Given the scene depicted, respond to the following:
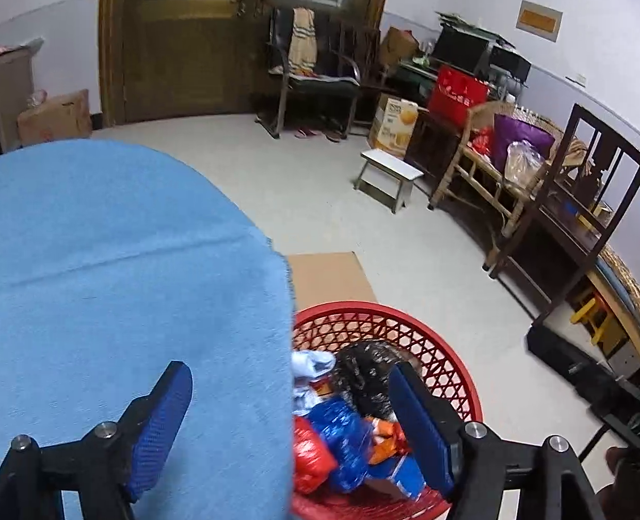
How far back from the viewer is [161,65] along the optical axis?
1842mm

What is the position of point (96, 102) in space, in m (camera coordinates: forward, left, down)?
(1.727, 1.619, -1.236)

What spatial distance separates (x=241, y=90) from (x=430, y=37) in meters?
1.841

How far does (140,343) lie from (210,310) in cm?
6.2

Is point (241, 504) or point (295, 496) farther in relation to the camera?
point (295, 496)

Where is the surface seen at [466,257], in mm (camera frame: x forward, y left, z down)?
(1496, -747, -22)

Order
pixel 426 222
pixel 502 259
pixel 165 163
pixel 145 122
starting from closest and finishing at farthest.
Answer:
pixel 165 163
pixel 502 259
pixel 426 222
pixel 145 122

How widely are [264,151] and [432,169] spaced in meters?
1.061

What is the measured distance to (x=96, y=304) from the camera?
0.213 m

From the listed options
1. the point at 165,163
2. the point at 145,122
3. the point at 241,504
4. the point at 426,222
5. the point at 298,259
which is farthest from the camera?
the point at 145,122

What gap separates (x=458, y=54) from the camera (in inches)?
74.36

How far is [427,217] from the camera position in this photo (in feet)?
5.555

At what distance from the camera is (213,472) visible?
0.488 ft

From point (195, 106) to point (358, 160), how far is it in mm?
1383

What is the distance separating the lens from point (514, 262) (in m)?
1.344

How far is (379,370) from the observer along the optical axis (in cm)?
31.3

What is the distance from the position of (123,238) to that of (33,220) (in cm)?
15.0

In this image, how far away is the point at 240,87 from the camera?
7.402ft

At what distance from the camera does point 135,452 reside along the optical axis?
0.184ft

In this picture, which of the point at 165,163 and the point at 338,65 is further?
the point at 338,65

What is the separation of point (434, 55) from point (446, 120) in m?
0.976

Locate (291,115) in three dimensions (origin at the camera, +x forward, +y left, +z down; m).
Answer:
(2.487, 0.212, -1.231)

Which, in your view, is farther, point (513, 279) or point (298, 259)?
point (513, 279)
